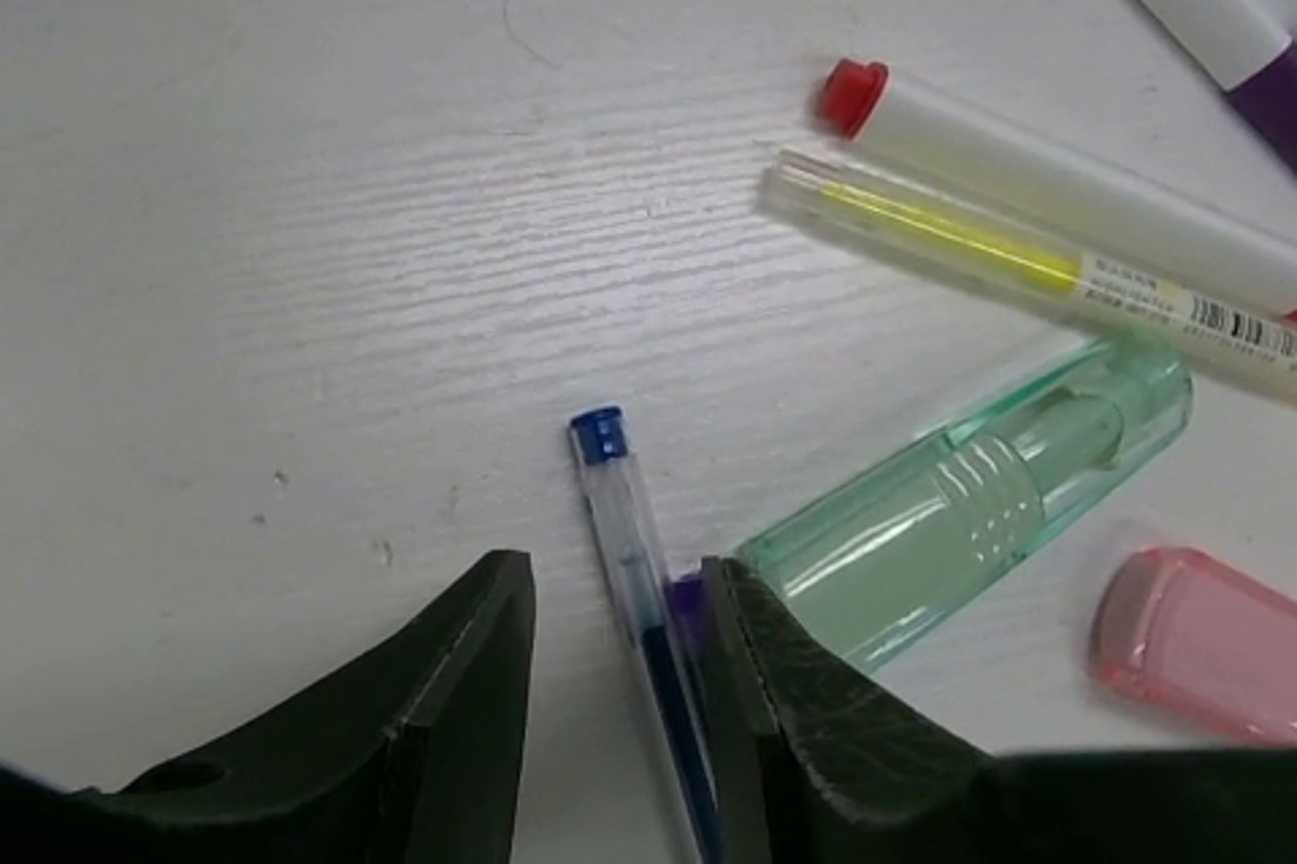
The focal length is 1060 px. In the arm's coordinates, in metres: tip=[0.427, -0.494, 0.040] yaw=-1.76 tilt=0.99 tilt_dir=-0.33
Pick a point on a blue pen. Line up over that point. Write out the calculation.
Blue pen: at (626, 537)
Spot straight below the gripper: (595, 572)
Offset right in the image ~ 0.004 m
Offset up in the image ~ 0.006 m
Image right, in the arm's axes = (cos(yaw), sin(yaw)) = (cos(-1.76), sin(-1.76)) = (-0.188, -0.982)
Image up, in the arm's axes = (-sin(yaw), cos(yaw)) = (0.982, -0.188)
Move = offset right * image right + offset up * image up = 0.004 * (-0.188, -0.982) + 0.006 * (0.982, -0.188) = (0.005, -0.005) m
New position = tip + move = (0.427, -0.494) + (0.005, -0.005) = (0.432, -0.499) m
Distance to move = sqrt(0.005**2 + (-0.005)**2) = 0.007 m
Lined up already (within 0.02 m)? 0.007 < 0.02, so yes
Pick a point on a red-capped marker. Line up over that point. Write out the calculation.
Red-capped marker: at (892, 117)
Spot straight below the gripper: (595, 572)
Offset right in the image ~ 0.047 m
Offset up in the image ~ 0.073 m
Image right, in the arm's axes = (cos(yaw), sin(yaw)) = (cos(-1.76), sin(-1.76)) = (-0.188, -0.982)
Image up, in the arm's axes = (-sin(yaw), cos(yaw)) = (0.982, -0.188)
Move = offset right * image right + offset up * image up = 0.047 * (-0.188, -0.982) + 0.073 * (0.982, -0.188) = (0.063, -0.060) m
New position = tip + move = (0.427, -0.494) + (0.063, -0.060) = (0.490, -0.554) m
Distance to move = sqrt(0.063**2 + (-0.060)**2) = 0.087 m
Lined up already (within 0.02 m)? 0.087 >= 0.02, so no
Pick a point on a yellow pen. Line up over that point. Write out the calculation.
Yellow pen: at (981, 242)
Spot straight below the gripper: (595, 572)
Offset right in the image ~ 0.063 m
Offset up in the image ~ 0.054 m
Image right, in the arm's axes = (cos(yaw), sin(yaw)) = (cos(-1.76), sin(-1.76)) = (-0.188, -0.982)
Image up, in the arm's axes = (-sin(yaw), cos(yaw)) = (0.982, -0.188)
Move = offset right * image right + offset up * image up = 0.063 * (-0.188, -0.982) + 0.054 * (0.982, -0.188) = (0.041, -0.072) m
New position = tip + move = (0.427, -0.494) + (0.041, -0.072) = (0.468, -0.566) m
Distance to move = sqrt(0.041**2 + (-0.072)**2) = 0.083 m
Lined up already (within 0.02 m)? 0.083 >= 0.02, so no
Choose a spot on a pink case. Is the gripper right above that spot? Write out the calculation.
Pink case: at (1198, 640)
Spot straight below the gripper: (595, 572)
Offset right in the image ~ 0.097 m
Offset up in the image ~ -0.012 m
Image right, in the arm's axes = (cos(yaw), sin(yaw)) = (cos(-1.76), sin(-1.76)) = (-0.188, -0.982)
Image up, in the arm's axes = (-sin(yaw), cos(yaw)) = (0.982, -0.188)
Move = offset right * image right + offset up * image up = 0.097 * (-0.188, -0.982) + (-0.012) * (0.982, -0.188) = (-0.030, -0.093) m
New position = tip + move = (0.427, -0.494) + (-0.030, -0.093) = (0.397, -0.587) m
Distance to move = sqrt((-0.030)**2 + (-0.093)**2) = 0.098 m
Lined up (within 0.02 m)? 0.098 >= 0.02, so no
